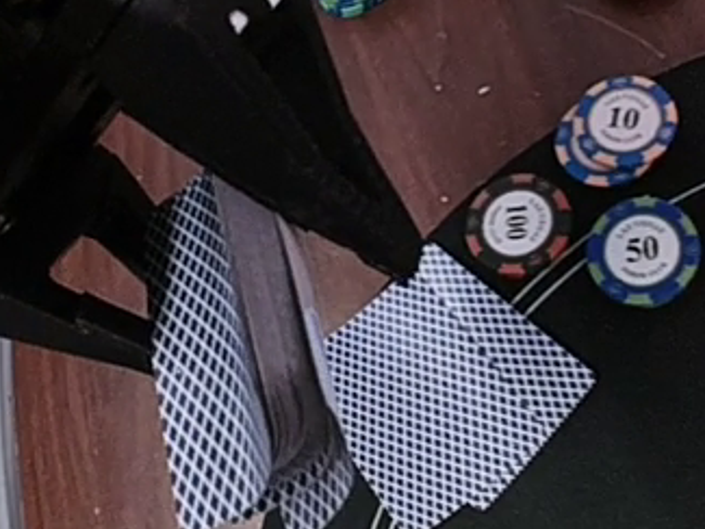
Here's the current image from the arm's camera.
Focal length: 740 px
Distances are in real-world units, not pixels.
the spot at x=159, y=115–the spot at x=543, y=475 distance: 17.9 centimeters.
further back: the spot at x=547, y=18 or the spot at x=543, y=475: The spot at x=547, y=18.
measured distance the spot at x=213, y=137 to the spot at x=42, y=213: 6.8 centimeters.
